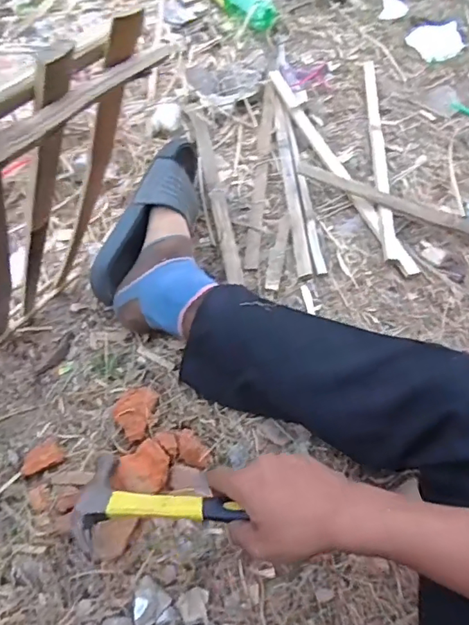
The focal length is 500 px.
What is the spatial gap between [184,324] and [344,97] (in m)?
0.56

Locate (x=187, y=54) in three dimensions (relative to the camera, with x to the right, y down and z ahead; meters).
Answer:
(-0.090, -0.500, 0.954)

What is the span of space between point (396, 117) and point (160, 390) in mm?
622

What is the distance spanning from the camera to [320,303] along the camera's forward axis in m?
0.65

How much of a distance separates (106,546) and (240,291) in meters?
0.30

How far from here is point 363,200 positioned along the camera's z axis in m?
0.72

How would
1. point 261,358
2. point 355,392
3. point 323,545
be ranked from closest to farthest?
1. point 323,545
2. point 355,392
3. point 261,358

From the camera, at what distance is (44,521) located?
0.53 meters

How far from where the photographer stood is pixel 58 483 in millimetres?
555

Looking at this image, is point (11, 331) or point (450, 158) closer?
point (11, 331)

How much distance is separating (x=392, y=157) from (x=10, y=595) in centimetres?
76.1

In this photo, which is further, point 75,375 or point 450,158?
point 450,158

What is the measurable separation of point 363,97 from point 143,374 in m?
0.64

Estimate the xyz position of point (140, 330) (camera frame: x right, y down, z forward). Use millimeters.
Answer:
(-120, 22, 647)

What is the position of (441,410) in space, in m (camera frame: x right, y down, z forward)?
(0.168, 0.079, 0.410)

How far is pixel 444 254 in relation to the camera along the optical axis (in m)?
0.68

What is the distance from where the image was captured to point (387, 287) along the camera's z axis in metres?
0.66

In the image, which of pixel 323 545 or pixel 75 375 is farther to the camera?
pixel 75 375

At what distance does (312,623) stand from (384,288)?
38.6 cm

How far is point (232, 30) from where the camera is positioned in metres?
1.02

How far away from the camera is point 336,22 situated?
39.70 inches

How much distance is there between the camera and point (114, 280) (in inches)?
24.83

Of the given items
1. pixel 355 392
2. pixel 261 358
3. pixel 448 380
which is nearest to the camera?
pixel 448 380
